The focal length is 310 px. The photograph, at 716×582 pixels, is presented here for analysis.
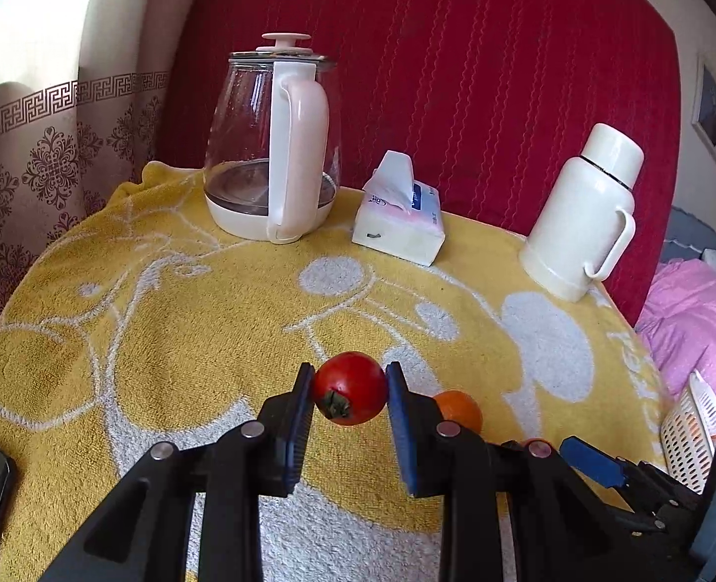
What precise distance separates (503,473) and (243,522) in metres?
0.07

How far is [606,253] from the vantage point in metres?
0.30

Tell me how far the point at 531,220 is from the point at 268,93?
0.77 meters

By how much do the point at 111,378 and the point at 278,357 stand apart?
0.378 ft

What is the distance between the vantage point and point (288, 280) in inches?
9.98

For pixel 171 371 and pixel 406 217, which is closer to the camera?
pixel 171 371

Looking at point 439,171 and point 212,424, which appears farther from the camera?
point 439,171

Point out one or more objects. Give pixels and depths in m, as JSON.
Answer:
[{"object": "red fruit", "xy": [351, 388], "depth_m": 0.107}, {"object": "bench", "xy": [154, 343], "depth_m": 0.170}]

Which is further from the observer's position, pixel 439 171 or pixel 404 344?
pixel 439 171

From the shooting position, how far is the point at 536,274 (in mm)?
373

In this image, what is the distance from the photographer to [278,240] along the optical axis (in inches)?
11.42

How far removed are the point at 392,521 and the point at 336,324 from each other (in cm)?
14.1

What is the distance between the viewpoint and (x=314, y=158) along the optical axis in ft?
0.67

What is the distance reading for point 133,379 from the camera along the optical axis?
0.15 meters

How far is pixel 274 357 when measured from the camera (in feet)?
0.63

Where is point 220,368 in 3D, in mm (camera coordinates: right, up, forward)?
(-86, -49, 174)

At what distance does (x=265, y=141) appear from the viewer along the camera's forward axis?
23.7cm

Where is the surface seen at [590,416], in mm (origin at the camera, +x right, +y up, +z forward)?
(219, -116, 207)
